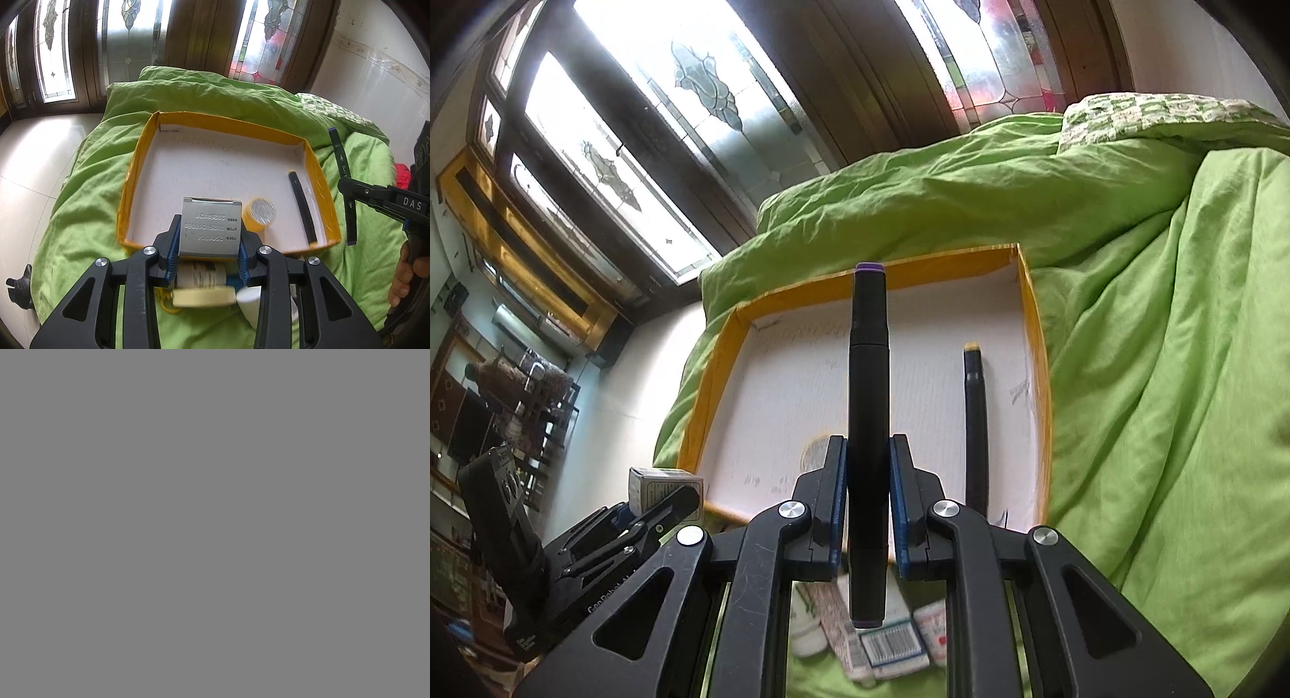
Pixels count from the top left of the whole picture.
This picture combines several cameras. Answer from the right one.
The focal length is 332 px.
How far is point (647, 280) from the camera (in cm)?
173.2
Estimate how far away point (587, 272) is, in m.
1.757
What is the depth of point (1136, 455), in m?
0.137
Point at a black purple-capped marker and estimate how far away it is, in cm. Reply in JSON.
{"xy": [869, 376], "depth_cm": 11.4}
